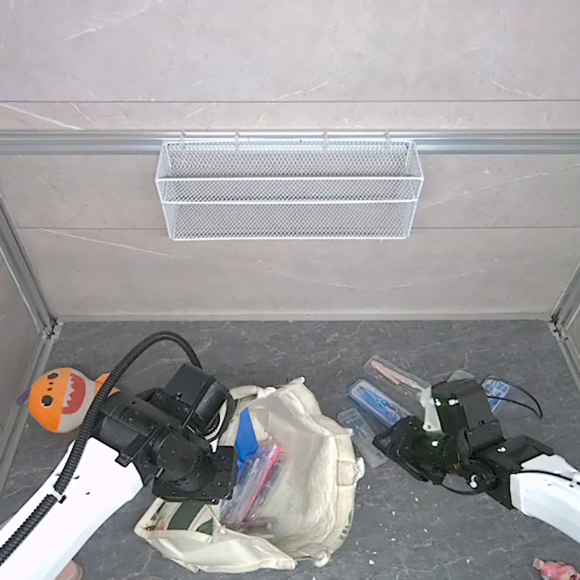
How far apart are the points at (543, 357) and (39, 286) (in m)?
1.111
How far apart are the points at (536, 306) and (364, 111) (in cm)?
64.4
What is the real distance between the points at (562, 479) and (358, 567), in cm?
41.0
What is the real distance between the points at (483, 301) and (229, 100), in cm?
71.2
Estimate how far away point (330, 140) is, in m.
0.908
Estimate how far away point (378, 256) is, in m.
1.130
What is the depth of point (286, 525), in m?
0.885
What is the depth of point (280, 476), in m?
0.944
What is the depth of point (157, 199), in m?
0.891
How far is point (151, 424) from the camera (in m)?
0.500
